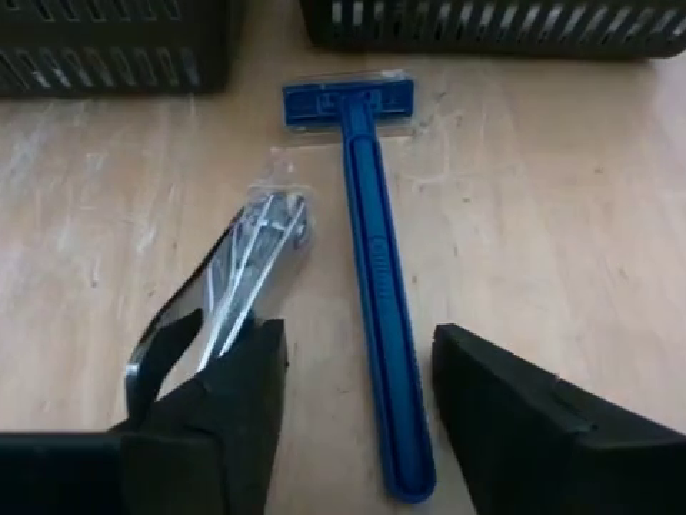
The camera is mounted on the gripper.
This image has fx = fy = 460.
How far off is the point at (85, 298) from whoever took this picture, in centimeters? about 11.3 cm
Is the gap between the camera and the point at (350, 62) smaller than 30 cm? yes
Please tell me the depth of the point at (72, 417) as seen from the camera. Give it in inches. about 3.8 in
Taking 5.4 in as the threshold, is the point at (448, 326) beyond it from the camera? no
